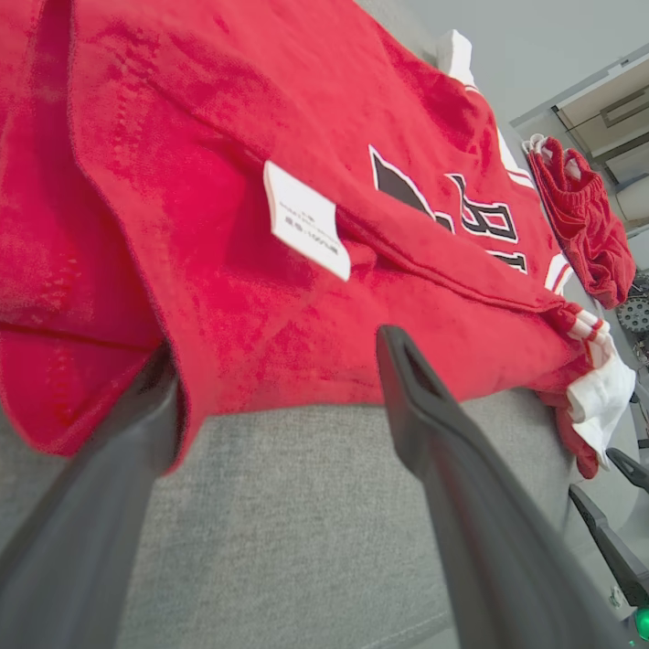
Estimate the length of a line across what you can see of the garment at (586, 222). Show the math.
True span: about 19.3 cm
Edges: (546, 137), (623, 301)
Apparent span = sqrt((623 - 546)^2 + (301 - 137)^2) = 181 px
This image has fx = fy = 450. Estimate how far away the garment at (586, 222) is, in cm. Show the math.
Depth = focal length * true span / apparent span = 450 * 19.3 / 181 = 48.0 cm
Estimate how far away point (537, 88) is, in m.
0.80
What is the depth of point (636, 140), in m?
3.33
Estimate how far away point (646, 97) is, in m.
2.98
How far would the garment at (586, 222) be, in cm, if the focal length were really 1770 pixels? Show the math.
Depth = focal length * true span / apparent span = 1770 * 19.3 / 181 = 188.7 cm
